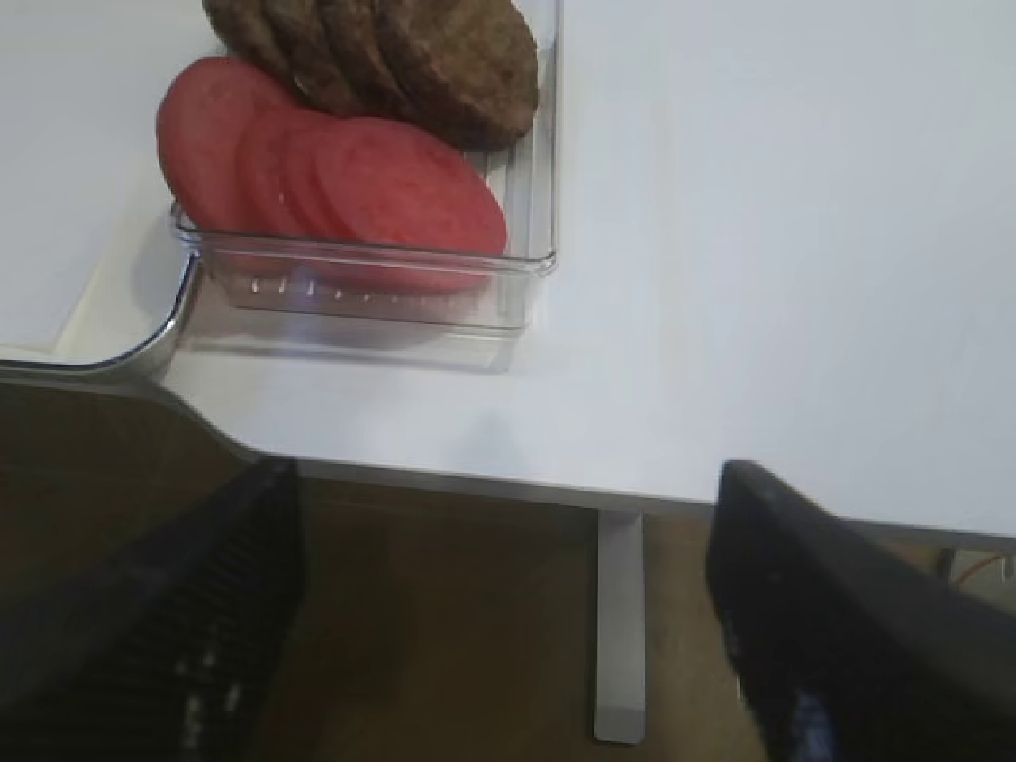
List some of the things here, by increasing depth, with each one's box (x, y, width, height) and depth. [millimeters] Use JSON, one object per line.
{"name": "red tomato slice", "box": [283, 122, 68, 118], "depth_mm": 274}
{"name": "red tomato slice", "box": [157, 57, 137, 173], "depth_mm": 277}
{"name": "red tomato slice", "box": [237, 108, 98, 129], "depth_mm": 284}
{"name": "clear plastic container", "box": [173, 0, 387, 337], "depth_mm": 284}
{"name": "red tomato slice", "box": [314, 117, 192, 177], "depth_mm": 291}
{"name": "metal tray", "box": [0, 0, 562, 384], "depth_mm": 298}
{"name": "brown meat patty", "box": [202, 0, 89, 81], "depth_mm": 304}
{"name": "brown meat patty", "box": [260, 0, 107, 116], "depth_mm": 309}
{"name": "brown meat patty", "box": [318, 0, 101, 122], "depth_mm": 310}
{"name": "brown meat patty", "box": [376, 0, 164, 149], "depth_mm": 334}
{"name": "white paper sheet", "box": [0, 0, 214, 351], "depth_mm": 361}

